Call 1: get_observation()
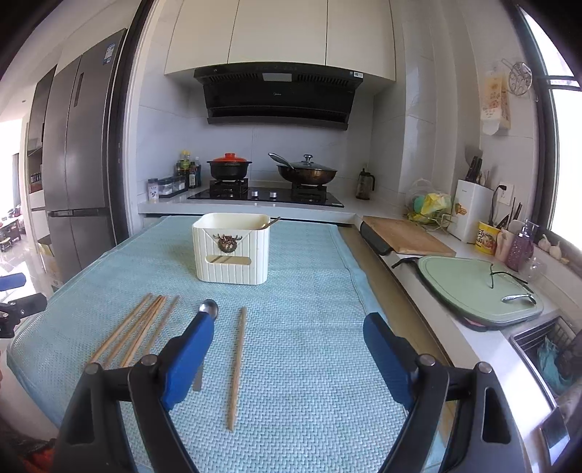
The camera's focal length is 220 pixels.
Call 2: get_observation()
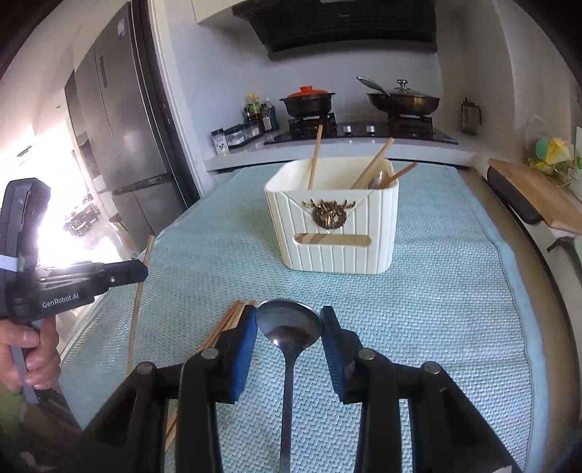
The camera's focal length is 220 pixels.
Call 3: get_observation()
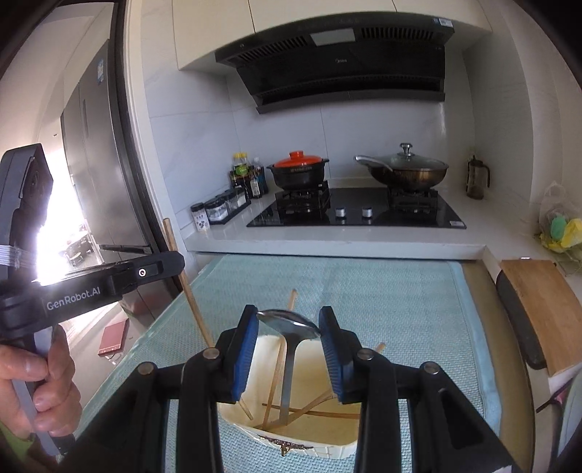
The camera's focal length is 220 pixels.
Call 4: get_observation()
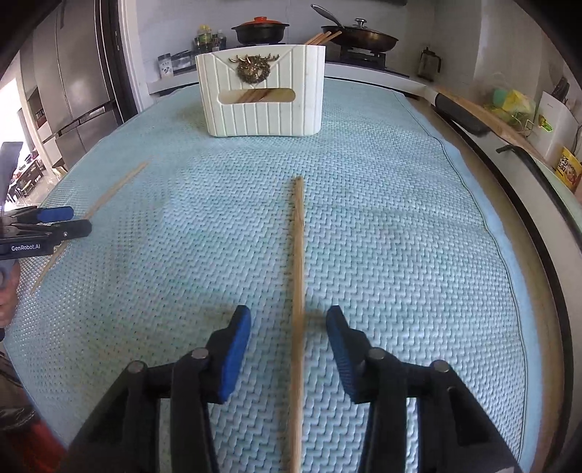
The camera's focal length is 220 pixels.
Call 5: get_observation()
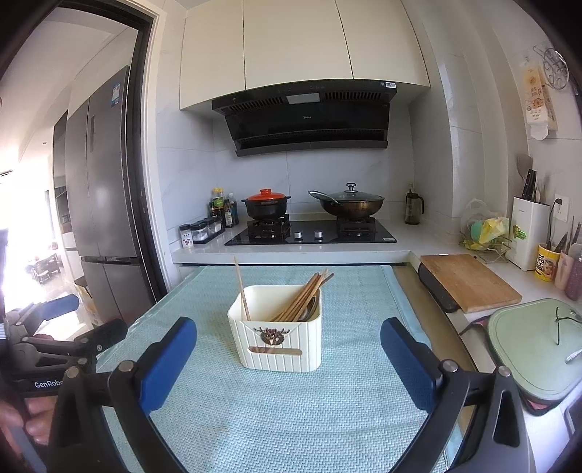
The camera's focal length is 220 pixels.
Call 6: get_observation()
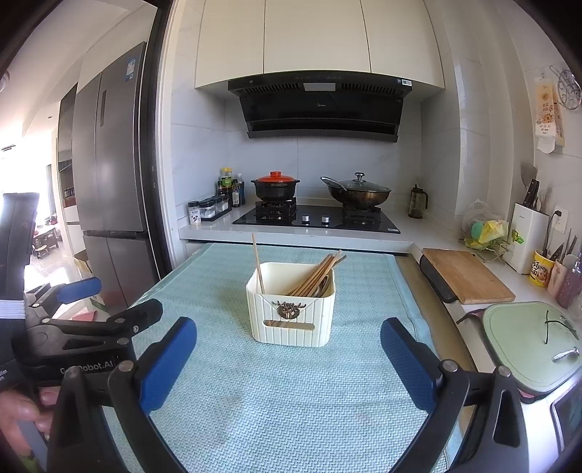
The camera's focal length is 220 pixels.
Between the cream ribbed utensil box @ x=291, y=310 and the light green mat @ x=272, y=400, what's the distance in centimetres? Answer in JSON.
{"result_cm": 16.5}
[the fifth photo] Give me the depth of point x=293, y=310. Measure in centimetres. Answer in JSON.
{"result_cm": 43.0}
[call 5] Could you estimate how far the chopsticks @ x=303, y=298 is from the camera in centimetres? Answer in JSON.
{"result_cm": 43.5}
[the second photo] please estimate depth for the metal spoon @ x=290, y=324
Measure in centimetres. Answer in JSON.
{"result_cm": 10.7}
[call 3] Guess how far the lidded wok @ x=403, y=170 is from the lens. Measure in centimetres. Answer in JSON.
{"result_cm": 59.3}
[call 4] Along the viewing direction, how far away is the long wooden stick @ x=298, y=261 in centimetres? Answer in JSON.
{"result_cm": 15.0}
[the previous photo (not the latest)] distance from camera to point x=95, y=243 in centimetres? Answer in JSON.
{"result_cm": 101.5}
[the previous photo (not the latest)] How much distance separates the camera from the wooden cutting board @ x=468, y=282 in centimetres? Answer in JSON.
{"result_cm": 44.5}
